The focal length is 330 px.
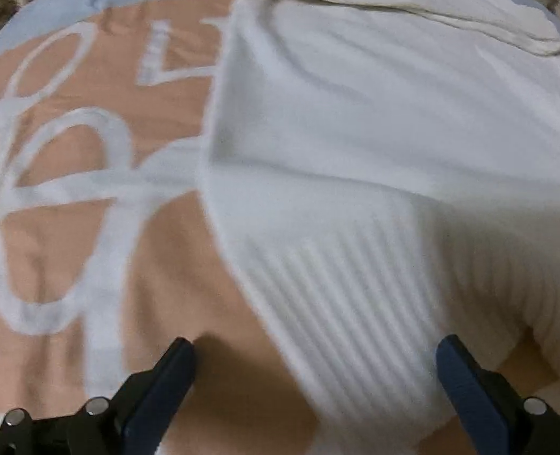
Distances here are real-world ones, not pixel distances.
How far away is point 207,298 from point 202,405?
0.04m

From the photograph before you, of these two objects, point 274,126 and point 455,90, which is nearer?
point 274,126

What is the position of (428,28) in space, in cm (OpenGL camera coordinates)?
(13.0, 18.7, -24.0)

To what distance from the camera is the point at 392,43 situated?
0.22 meters

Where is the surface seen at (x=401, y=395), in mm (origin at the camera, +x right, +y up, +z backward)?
(43, -60, -101)

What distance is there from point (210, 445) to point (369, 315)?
0.08 meters

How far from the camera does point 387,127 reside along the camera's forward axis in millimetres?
171

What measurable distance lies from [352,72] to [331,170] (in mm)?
88

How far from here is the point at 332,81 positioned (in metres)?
0.19

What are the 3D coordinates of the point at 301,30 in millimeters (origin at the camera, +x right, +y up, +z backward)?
(13, 154, -222)

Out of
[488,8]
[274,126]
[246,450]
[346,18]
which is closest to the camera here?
[246,450]

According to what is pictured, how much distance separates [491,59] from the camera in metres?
0.22

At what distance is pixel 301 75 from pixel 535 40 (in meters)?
0.32

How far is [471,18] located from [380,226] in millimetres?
316

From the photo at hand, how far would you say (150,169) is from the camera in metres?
0.16

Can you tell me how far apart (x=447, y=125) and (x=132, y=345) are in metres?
0.20

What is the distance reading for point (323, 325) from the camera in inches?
4.27

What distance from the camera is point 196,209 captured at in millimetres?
148

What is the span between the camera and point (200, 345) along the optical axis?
118mm

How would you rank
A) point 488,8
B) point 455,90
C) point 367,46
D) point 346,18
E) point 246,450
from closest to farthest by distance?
point 246,450
point 455,90
point 367,46
point 346,18
point 488,8

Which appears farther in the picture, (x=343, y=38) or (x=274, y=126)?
(x=343, y=38)

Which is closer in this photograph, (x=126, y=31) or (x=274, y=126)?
(x=274, y=126)

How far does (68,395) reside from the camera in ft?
0.34
